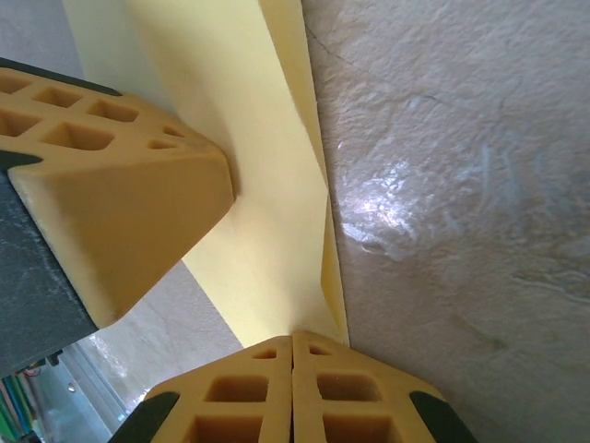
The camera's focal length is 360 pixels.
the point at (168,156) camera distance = 0.070 metres
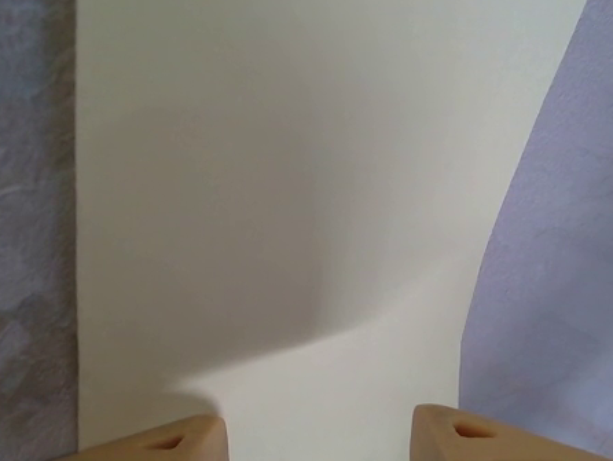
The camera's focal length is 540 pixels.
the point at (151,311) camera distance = 0.075 metres
